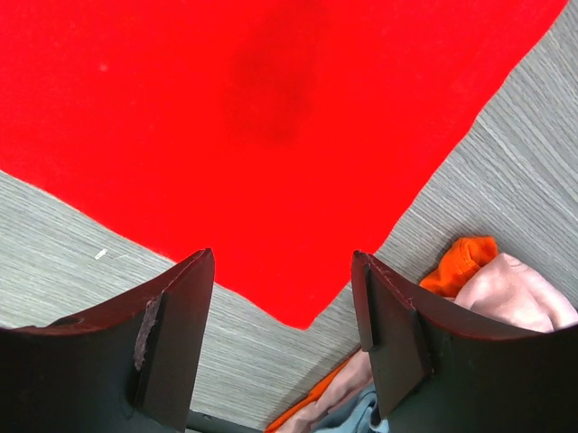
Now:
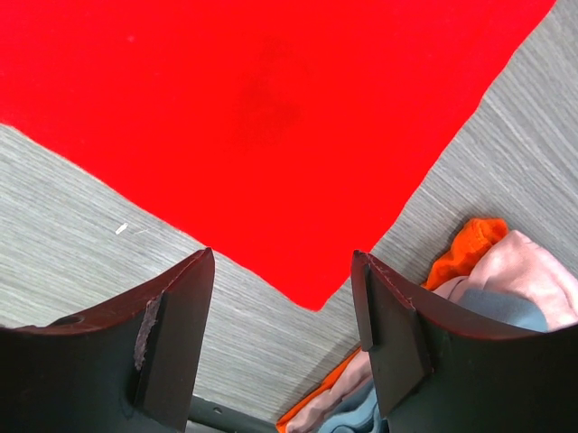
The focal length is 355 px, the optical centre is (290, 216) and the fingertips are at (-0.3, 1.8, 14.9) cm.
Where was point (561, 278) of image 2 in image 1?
[549, 298]
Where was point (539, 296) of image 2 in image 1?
[524, 323]
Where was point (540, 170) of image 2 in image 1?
[533, 189]
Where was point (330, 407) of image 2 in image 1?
[316, 418]
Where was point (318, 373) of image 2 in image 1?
[305, 385]
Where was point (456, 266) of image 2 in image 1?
[443, 287]
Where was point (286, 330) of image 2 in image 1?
[272, 346]
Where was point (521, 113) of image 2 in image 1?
[514, 132]
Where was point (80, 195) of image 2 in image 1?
[56, 222]
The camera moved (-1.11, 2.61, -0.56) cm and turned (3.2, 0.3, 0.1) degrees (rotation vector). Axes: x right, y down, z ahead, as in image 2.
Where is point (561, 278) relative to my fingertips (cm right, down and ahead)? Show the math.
Match in image 1: (549, 298)
Lens distortion: small
With the camera's turn undone = (549, 298) rotated by (-3.2, -0.3, -0.1) degrees = (550, 318)
Parallax in y = 318 - 278 = 40 px
Pixels from centre = 318 - 216 = 102 px
Depth = (focal length * move down - pixels from centre * move ahead) / parallax = (355 * 2.61 - 102 * (-0.56)) / 40 = (926.55 - (-57.12)) / 40 = 983.67 / 40 = 24.6 cm
Right of the camera ~ 19.1 cm
Down from the camera ~ 4.4 cm
From the fingertips = (right, down, depth) - fingertips = (19.1, 4.4, 24.6) - (-0.3, 1.8, 14.9) = (19.4, 2.6, 9.7) cm
Is that point where the fingertips would close? no
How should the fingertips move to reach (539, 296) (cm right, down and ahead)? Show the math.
Match in image 1: (524, 323)
Lens distortion: small
With the camera's turn undone = (524, 323) rotated by (-3.2, -0.3, -0.1) degrees = (526, 344)
Parallax in y = 344 - 296 = 48 px
Pixels from centre = 344 - 216 = 128 px
Depth = (focal length * move down - pixels from centre * move ahead) / parallax = (355 * 2.61 - 128 * (-0.56)) / 48 = (926.55 - (-71.68)) / 48 = 998.23 / 48 = 20.8 cm
Right of the camera ~ 14.8 cm
Down from the camera ~ 4.8 cm
From the fingertips = (right, down, depth) - fingertips = (14.8, 4.8, 20.8) - (-0.3, 1.8, 14.9) = (15.1, 3.0, 5.9) cm
Is that point where the fingertips would close? no
